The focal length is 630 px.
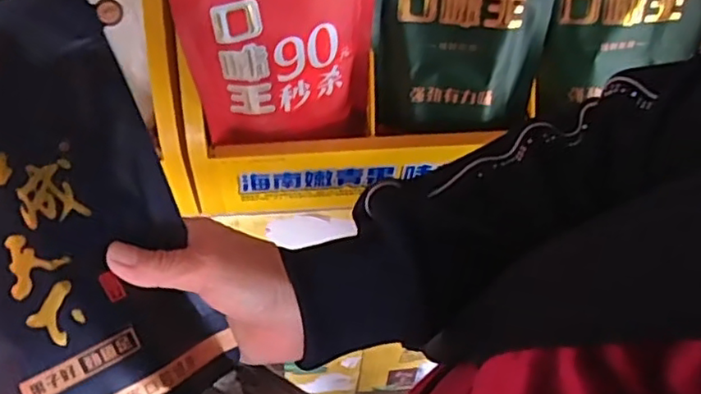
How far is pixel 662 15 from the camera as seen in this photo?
0.582 meters

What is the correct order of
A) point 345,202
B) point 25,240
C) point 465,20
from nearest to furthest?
point 25,240, point 465,20, point 345,202

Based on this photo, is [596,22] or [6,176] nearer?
[6,176]

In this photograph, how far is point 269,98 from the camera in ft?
1.790

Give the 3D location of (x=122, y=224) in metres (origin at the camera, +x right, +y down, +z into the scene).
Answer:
(-0.120, 0.015, 0.327)

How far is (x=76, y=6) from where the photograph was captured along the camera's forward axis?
332 mm

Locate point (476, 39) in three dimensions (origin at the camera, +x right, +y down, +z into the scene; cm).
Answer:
(11.2, -14.0, 57.2)

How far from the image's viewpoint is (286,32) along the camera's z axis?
509mm

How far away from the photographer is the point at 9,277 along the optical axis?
300 mm

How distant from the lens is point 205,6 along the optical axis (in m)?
0.467

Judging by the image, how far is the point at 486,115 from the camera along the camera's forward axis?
60.4cm

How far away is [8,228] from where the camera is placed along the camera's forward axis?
30.3 cm

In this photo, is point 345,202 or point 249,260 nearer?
point 249,260

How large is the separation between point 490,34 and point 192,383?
15.75 inches

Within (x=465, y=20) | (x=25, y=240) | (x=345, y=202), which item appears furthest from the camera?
(x=345, y=202)

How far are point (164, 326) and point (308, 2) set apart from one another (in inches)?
11.40

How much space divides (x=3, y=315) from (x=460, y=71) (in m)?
0.425

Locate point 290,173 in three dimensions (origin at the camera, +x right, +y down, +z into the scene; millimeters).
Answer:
(-58, -22, 593)

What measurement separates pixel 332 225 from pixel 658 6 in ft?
1.227

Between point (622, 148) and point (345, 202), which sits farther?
point (345, 202)

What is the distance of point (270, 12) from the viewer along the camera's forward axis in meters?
0.491

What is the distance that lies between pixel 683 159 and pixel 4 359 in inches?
13.12

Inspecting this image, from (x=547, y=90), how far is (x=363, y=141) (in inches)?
7.36
